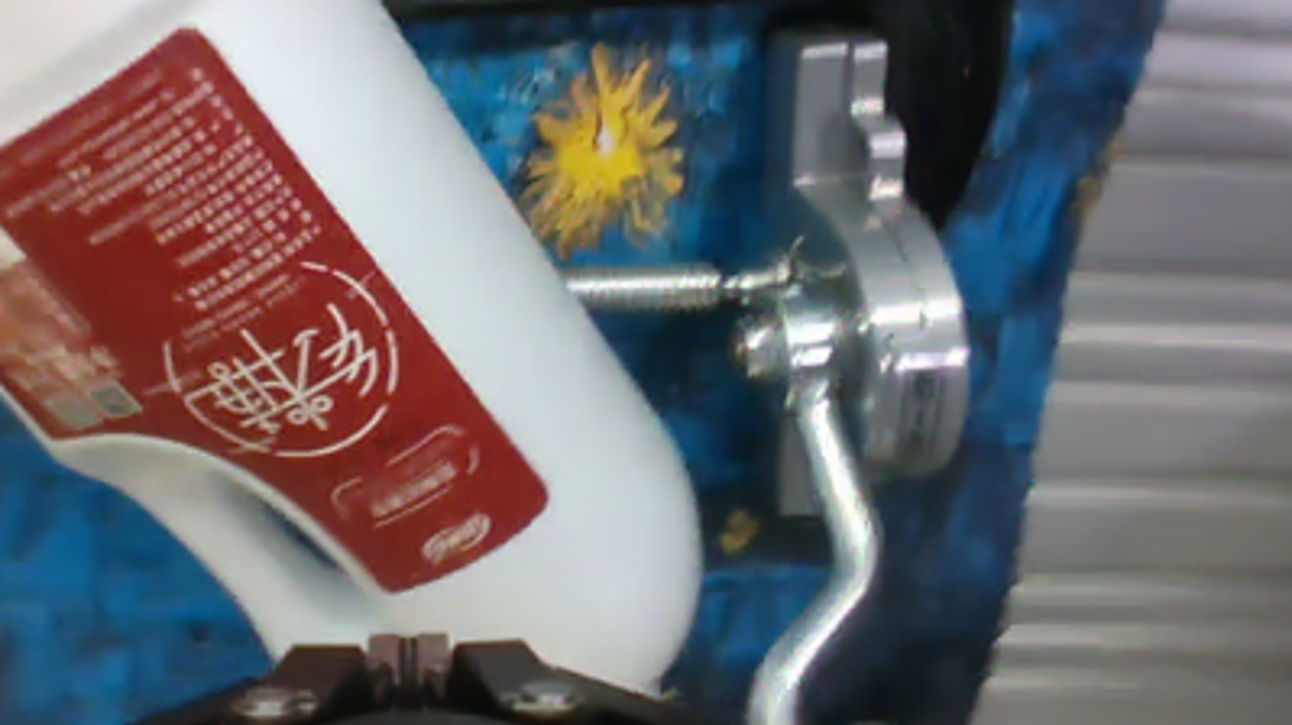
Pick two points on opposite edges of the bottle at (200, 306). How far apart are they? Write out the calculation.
Actual span: about 11.4 cm
Opposite edges: (24, 417), (465, 140)
Apparent span = sqrt((465 - 24)^2 + (417 - 140)^2) = 521 px
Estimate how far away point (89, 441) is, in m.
0.319
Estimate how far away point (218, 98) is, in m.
0.266
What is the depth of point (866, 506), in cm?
35.2
